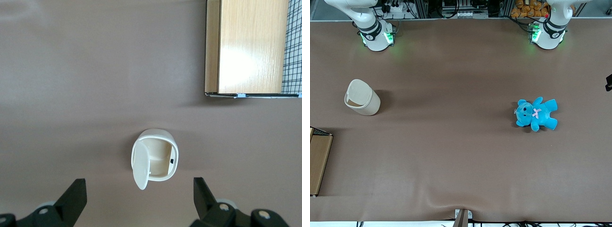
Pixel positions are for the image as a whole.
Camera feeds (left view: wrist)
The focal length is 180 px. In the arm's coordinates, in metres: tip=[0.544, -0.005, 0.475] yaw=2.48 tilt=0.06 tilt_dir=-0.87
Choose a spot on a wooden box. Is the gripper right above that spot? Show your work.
Wooden box: pixel (248, 48)
Where the gripper would land: (159, 113)
Error right in the image ~ 0.229 m
Error up in the image ~ 0.177 m
Image right, in the arm's axes = (cos(yaw), sin(yaw)) = (cos(2.48), sin(2.48)) = (-0.789, 0.614)
Image up, in the arm's axes = (-sin(yaw), cos(yaw)) = (-0.614, -0.789)
Move = error right * image right + error up * image up = 0.229 * (-0.789, 0.614) + 0.177 * (-0.614, -0.789) = (-0.289, 0.001) m
Target = tip + move = (0.544, -0.005) + (-0.289, 0.001) = (0.255, -0.004) m
Length of the move = sqrt((-0.289)**2 + 0.001**2) = 0.289 m
Lined up (within 0.02 m)? 0.289 >= 0.02, so no
